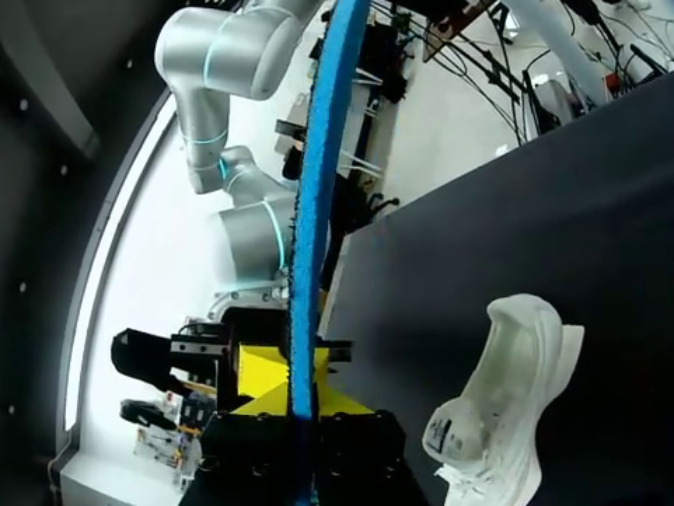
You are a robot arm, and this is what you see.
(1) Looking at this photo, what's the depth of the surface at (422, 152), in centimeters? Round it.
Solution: around 240 centimeters
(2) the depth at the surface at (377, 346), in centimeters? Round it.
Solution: around 63 centimeters
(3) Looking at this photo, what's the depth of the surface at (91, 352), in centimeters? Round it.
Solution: around 228 centimeters
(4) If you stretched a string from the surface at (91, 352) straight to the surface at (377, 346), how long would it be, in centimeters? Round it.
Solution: around 332 centimeters
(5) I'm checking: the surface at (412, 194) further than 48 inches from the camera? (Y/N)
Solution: Y
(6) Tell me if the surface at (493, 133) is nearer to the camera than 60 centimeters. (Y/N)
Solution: N
